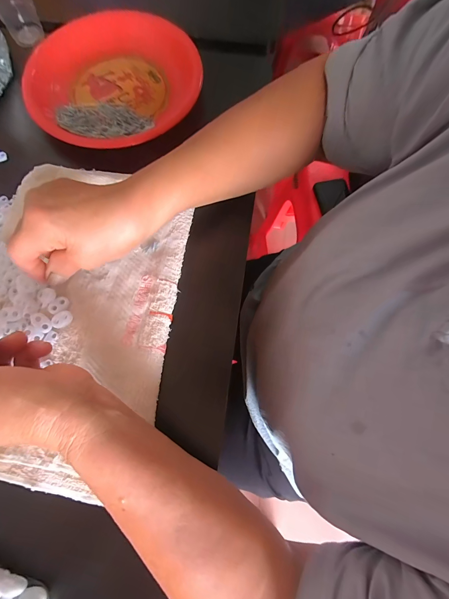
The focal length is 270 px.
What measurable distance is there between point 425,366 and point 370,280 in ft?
0.225

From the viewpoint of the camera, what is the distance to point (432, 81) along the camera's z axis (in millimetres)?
197

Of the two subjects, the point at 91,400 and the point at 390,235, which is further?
the point at 390,235

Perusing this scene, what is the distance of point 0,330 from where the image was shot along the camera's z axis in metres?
0.256

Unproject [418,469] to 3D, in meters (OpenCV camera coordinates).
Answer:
(0.113, 0.103, 0.161)

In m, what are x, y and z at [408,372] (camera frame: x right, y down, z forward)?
(0.116, 0.049, 0.179)

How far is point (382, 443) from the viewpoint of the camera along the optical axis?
0.179m

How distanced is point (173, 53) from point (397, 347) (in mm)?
460

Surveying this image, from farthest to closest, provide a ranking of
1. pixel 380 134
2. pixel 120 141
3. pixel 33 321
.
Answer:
pixel 120 141, pixel 33 321, pixel 380 134

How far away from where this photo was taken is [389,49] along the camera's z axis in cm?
21.9

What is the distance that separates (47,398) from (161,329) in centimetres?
12.3

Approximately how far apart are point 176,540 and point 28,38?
0.658 meters

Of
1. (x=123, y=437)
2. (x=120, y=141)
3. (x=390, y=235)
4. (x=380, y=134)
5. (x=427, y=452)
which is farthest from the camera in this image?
(x=120, y=141)

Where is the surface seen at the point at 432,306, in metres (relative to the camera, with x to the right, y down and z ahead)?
(0.128, 0.007, 0.178)

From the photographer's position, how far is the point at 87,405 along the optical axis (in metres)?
0.180

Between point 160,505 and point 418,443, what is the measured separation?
0.561 ft

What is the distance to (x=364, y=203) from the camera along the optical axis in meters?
0.240

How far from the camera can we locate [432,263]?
18.2 centimetres

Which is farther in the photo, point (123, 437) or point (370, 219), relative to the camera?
point (370, 219)

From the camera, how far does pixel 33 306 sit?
269 millimetres

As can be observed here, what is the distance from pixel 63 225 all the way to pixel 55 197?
0.089ft

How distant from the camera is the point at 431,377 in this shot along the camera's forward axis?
169mm

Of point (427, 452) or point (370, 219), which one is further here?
point (370, 219)
